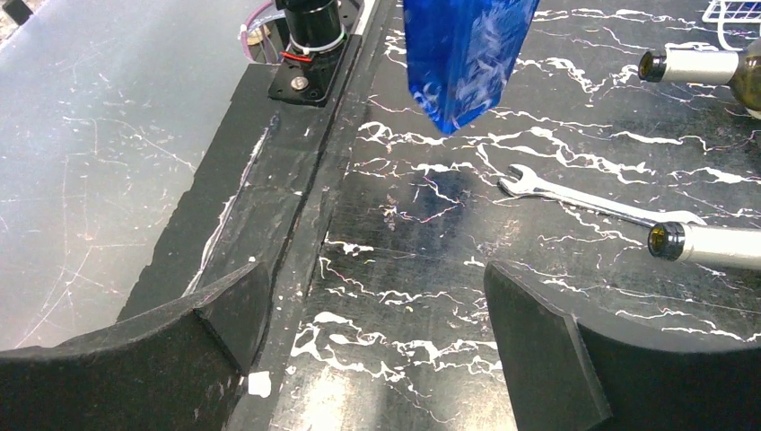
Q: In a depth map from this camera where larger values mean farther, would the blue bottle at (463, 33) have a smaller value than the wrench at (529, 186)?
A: Yes.
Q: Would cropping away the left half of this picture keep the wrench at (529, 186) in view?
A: Yes.
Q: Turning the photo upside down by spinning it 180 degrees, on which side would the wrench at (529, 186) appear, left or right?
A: Left.
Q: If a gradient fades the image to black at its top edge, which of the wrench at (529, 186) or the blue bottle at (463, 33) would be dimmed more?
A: The blue bottle.
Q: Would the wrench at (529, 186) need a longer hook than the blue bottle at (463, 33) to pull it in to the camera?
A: Yes.
